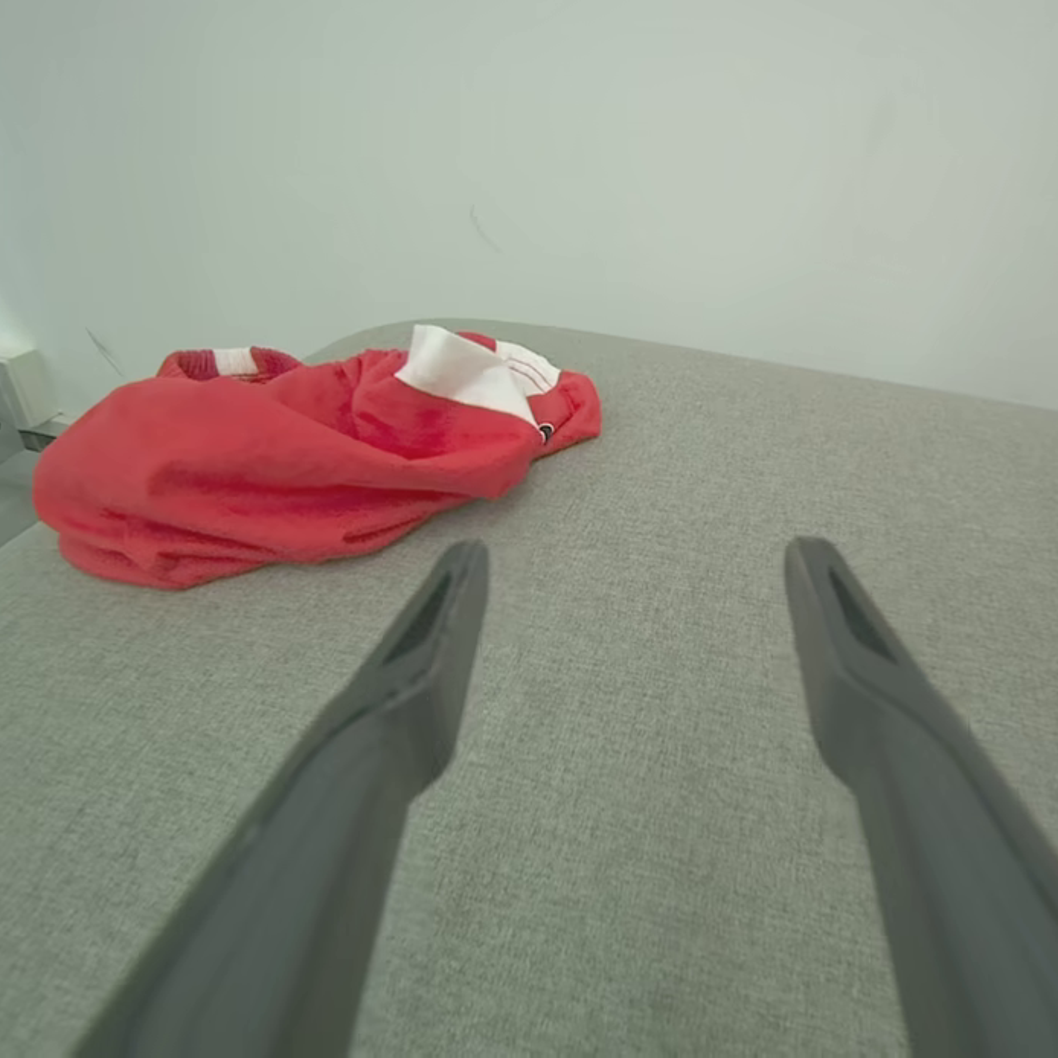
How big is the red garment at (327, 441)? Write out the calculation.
Physical size ≈ 22.9 cm
Edge pixels: (33, 498), (593, 391)
Size in pixels = sqrt((593 - 33)^2 + (498 - 391)^2) = 570 px
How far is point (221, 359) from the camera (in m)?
0.375
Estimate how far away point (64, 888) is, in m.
0.178
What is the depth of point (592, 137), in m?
0.570
